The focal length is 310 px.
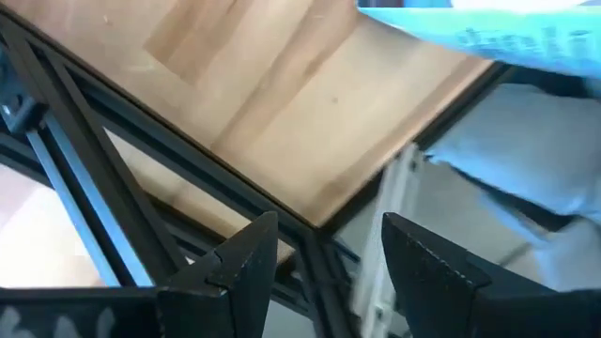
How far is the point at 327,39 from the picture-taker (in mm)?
200

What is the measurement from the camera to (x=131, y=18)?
0.567 ft

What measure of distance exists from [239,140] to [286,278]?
0.431ft

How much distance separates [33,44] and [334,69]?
16.9 centimetres

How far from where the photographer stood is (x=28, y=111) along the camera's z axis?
0.415ft

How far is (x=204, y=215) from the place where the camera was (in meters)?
0.24

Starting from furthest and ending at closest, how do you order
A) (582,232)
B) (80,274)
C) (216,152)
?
(582,232) → (80,274) → (216,152)

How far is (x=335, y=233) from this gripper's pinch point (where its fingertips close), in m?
0.17

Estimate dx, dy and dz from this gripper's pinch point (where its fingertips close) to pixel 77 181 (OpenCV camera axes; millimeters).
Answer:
(-102, -15, 13)

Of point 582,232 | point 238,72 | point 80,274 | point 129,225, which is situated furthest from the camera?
point 582,232

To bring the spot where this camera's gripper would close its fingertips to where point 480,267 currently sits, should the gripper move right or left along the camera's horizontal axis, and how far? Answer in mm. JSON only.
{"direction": "right", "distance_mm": 29}

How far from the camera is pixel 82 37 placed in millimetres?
172

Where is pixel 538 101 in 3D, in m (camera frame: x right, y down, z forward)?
(0.406, -0.121, 0.519)

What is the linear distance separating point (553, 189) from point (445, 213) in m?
0.94

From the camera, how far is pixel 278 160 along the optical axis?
0.23 meters

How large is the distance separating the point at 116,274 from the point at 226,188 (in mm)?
109

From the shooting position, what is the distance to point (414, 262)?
0.08 meters

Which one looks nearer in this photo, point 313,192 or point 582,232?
point 313,192

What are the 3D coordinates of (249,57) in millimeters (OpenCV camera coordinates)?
(-35, -74, 196)

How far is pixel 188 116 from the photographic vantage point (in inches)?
8.06

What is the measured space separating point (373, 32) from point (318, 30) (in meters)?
0.04

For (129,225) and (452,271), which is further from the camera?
(129,225)

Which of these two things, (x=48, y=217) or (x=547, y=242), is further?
(x=547, y=242)

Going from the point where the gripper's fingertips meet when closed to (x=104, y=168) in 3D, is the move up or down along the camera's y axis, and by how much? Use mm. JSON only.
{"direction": "up", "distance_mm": 20}

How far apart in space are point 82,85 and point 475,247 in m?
1.85

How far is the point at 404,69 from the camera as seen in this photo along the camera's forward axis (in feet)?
0.73

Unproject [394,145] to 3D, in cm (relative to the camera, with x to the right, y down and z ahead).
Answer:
(7.5, -2.1, 24.9)
